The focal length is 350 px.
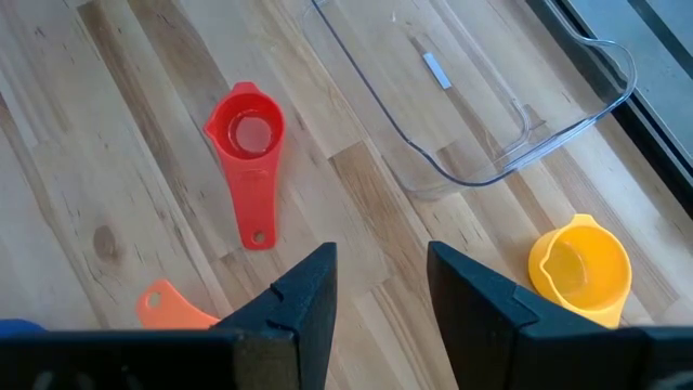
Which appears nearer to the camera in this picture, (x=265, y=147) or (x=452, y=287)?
(x=452, y=287)

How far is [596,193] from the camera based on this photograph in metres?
0.337

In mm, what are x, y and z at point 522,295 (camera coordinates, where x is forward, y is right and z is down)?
(70, 34, 20)

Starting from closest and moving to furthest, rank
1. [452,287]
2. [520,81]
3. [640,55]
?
[452,287] → [520,81] → [640,55]

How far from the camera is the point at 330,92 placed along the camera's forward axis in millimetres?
336

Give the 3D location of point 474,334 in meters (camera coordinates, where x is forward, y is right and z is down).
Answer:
(0.074, 0.026, 0.029)

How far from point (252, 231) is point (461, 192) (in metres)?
0.191

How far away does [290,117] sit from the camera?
12.92 inches

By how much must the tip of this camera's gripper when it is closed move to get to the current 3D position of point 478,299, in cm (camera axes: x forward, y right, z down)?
(-3.7, 1.5, 0.3)

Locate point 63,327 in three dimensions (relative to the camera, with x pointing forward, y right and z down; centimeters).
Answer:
(27.6, -23.0, 10.5)

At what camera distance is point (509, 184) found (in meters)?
0.332

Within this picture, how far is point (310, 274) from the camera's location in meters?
0.079

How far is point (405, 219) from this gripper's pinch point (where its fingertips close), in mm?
212

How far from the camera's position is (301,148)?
0.323 meters

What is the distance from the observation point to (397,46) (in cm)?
35.2

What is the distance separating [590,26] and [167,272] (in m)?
0.469

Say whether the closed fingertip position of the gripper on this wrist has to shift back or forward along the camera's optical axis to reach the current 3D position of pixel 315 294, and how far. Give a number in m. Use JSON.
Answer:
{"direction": "back", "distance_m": 0.039}

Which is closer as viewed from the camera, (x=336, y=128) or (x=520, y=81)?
(x=336, y=128)

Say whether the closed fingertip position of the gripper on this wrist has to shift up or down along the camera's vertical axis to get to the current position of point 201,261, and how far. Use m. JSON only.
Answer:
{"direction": "down", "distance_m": 0.037}

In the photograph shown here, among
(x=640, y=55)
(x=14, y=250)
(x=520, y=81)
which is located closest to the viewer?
(x=14, y=250)

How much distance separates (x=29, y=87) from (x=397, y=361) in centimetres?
40.6

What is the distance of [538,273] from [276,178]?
23.8cm

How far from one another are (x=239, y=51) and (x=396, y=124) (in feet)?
0.549

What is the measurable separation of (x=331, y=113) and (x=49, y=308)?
285 mm

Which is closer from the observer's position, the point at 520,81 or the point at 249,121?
the point at 249,121

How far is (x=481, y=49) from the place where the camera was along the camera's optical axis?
0.358 metres

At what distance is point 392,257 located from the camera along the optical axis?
1.016ft
